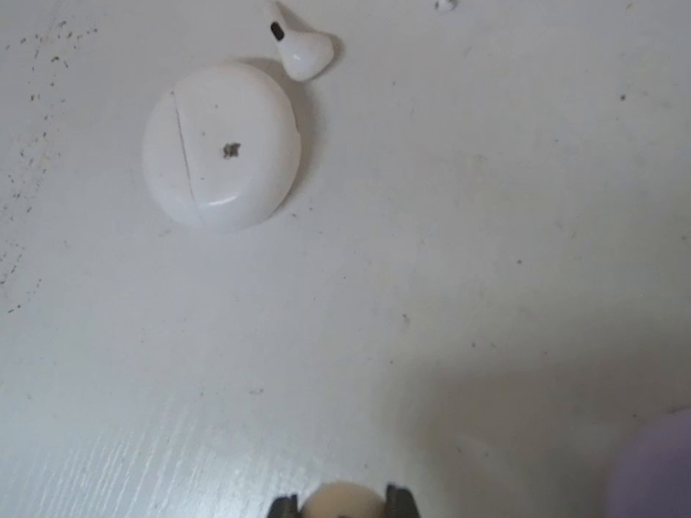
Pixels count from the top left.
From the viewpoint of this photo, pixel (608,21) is 13.8 centimetres away.
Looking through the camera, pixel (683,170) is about 12.8 centimetres away.
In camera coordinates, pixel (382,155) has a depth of 14.7 centimetres.
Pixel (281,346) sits 14.7 centimetres from the camera.
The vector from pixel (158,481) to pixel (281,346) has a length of 5.4 centimetres.
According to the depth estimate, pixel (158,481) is 15.1 centimetres from the camera.
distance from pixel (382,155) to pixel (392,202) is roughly 1.4 centimetres
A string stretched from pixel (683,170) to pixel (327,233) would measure 9.6 centimetres.
